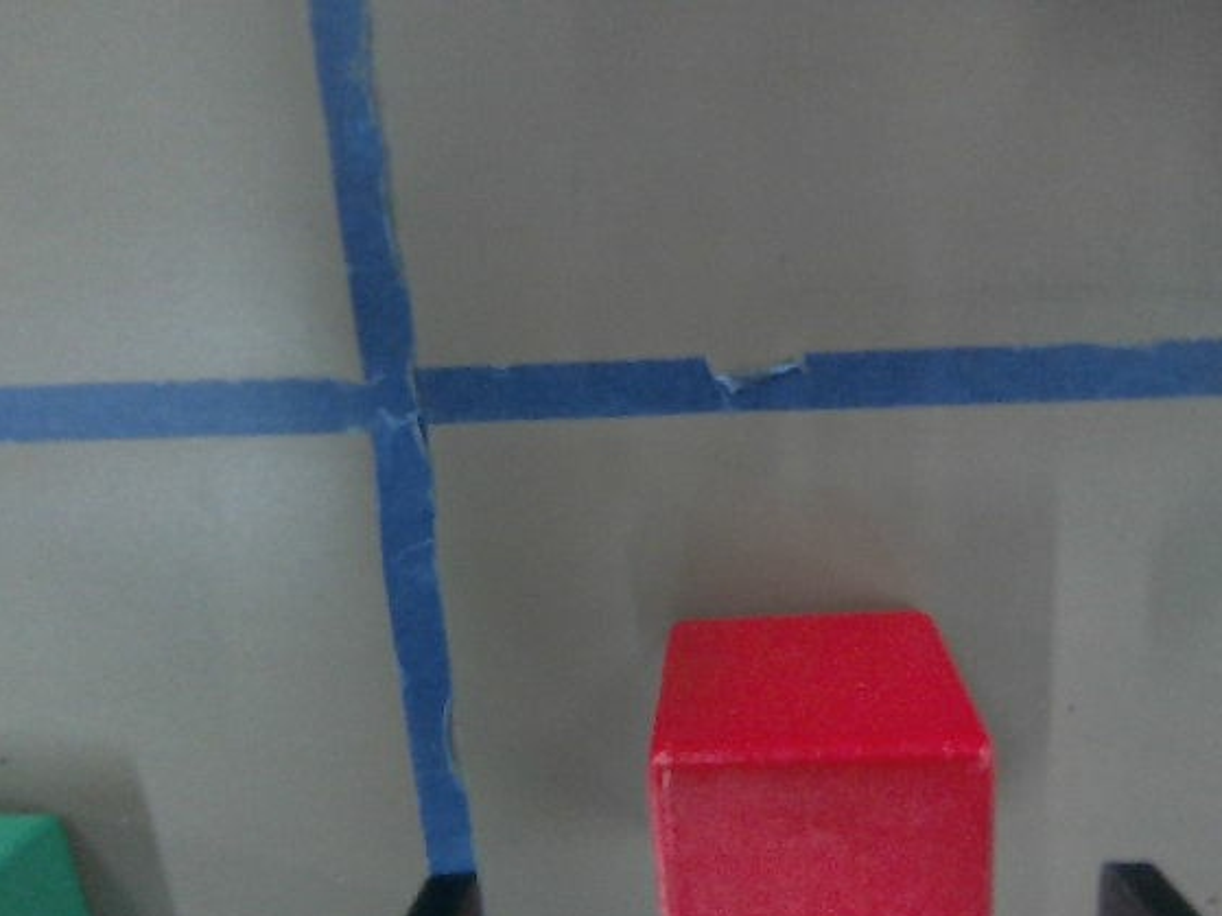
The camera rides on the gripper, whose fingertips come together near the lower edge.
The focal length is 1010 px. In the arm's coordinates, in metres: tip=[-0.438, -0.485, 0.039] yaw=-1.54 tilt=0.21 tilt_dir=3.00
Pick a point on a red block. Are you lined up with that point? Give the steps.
Red block: at (820, 759)
Where the gripper would land: (781, 891)
Offset right in the image ~ 0.005 m
Offset up in the image ~ 0.029 m
Image right, in the arm's axes = (cos(yaw), sin(yaw)) = (cos(-1.54), sin(-1.54)) = (0.031, -1.000)
Image up, in the arm's axes = (-sin(yaw), cos(yaw)) = (1.000, 0.031)
Move = offset right * image right + offset up * image up = 0.005 * (0.031, -1.000) + 0.029 * (1.000, 0.031) = (0.029, -0.004) m
Goal = tip + move = (-0.438, -0.485) + (0.029, -0.004) = (-0.409, -0.489) m
Length of the move = sqrt(0.029**2 + (-0.004)**2) = 0.029 m
Lined up (within 0.02 m)? 0.029 >= 0.02, so no
